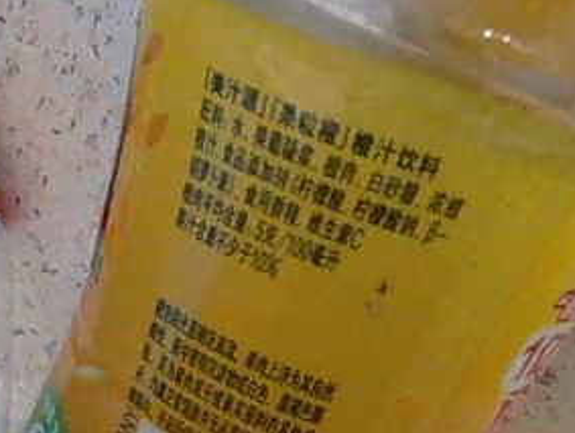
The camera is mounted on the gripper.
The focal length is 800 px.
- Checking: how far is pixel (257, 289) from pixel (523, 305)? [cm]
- 2.4 cm.
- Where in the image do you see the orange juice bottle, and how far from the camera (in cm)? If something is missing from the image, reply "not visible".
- (352, 330), 7.0 cm
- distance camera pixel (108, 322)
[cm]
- 8.2 cm.
